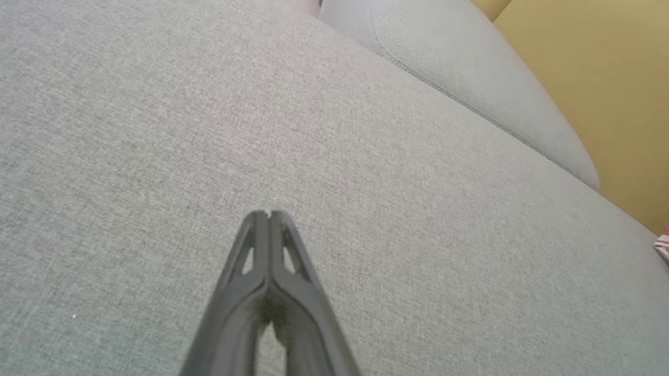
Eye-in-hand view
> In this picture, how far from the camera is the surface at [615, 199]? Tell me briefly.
The distance between the lens and the surface at [615, 199] is 82.6 cm.
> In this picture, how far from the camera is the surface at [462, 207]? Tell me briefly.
The distance between the lens and the surface at [462, 207] is 29.4 cm.
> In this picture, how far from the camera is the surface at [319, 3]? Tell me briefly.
The distance between the lens and the surface at [319, 3] is 178.1 cm.
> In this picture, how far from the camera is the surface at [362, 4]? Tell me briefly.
The distance between the lens and the surface at [362, 4] is 82.6 cm.
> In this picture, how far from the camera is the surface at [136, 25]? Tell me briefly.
The distance between the lens and the surface at [136, 25] is 22.8 cm.
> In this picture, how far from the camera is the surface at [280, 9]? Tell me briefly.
The distance between the lens and the surface at [280, 9] is 38.0 cm.
